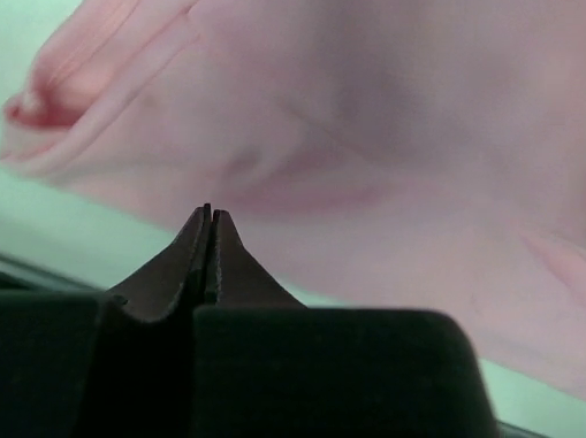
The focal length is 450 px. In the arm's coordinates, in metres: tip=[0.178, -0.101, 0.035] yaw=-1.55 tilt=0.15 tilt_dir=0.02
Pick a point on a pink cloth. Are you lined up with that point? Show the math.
Pink cloth: pixel (386, 104)
Where the gripper would land: (217, 164)
Gap right in the picture ≈ 0.056 m
Gap up in the picture ≈ 0.030 m
Picture right, in the arm's axes = (cos(yaw), sin(yaw)) = (cos(-1.55), sin(-1.55)) = (0.021, -1.000)
Picture up, in the arm's axes = (-sin(yaw), cos(yaw)) = (1.000, 0.021)
Move = gap right · picture right + gap up · picture up = 0.056 · (0.021, -1.000) + 0.030 · (1.000, 0.021) = (0.031, -0.055) m
New position = tip + move = (0.178, -0.101) + (0.031, -0.055) = (0.209, -0.156) m
Distance to move = √(0.031² + (-0.055)²) = 0.063 m
Lined up (within 0.02 m)? 0.063 ≥ 0.02, so no
